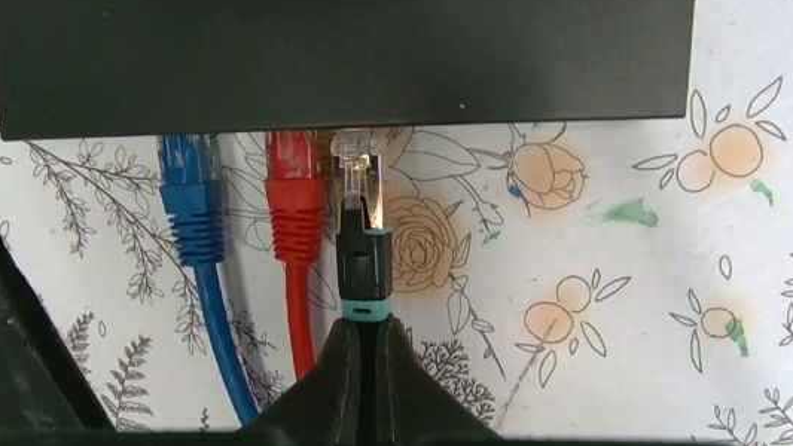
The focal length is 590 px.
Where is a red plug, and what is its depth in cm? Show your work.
Position in the image: (295, 183)
Endpoints: (275, 256), (321, 249)
Apparent size = √((321 - 275)² + (256 - 249)²) = 47 px
Actual size ≈ 1.2 cm
Distance = focal length × actual size / apparent size = 590 × 1.2 / 47 = 15.1 cm
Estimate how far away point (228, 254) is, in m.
0.168
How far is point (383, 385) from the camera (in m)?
0.099
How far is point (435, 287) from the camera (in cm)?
15.9
